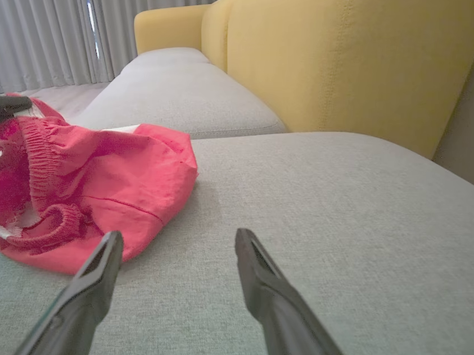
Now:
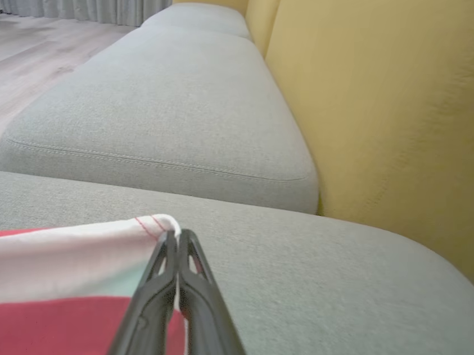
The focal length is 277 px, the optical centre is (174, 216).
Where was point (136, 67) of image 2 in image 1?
[136, 91]
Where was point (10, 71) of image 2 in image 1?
hidden
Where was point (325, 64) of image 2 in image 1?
[270, 56]
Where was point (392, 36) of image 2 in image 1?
[302, 22]
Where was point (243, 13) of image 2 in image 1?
[199, 49]
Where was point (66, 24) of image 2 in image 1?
[48, 92]
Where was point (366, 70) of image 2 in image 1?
[294, 48]
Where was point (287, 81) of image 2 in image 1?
[248, 81]
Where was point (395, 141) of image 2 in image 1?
[321, 80]
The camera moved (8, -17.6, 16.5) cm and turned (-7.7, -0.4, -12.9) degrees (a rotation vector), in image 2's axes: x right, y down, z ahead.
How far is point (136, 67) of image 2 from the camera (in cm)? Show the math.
In image 1: (136, 91)
Lens distortion: small
Corrected for the turn = (136, 91) rotated by (7.7, 0.4, 12.9) degrees = (171, 38)
Disparity in x = 171 − 136 = 35 px
Pixels from centre = 171 − 174 = -3 px
Depth = (focal length × move right − pixels from centre × move ahead) / disparity = (277 × 8 − (-3) × 16.5) / 35 = (2216 − (-49.5)) / 35 = 2265.5 / 35 = 64.7 cm
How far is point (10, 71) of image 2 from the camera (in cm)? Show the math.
In image 1: hidden, so can't triangulate
Estimated depth ≈ 164.3 cm
